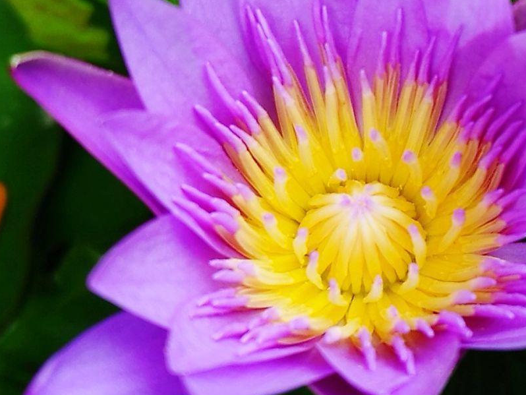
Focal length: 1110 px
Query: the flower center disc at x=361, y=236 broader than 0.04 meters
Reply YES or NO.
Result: NO.
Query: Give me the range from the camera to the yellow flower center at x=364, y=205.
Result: Somewhere near 145 millimeters.
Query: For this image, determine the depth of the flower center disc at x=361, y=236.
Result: Roughly 144 millimeters from the viewpoint.
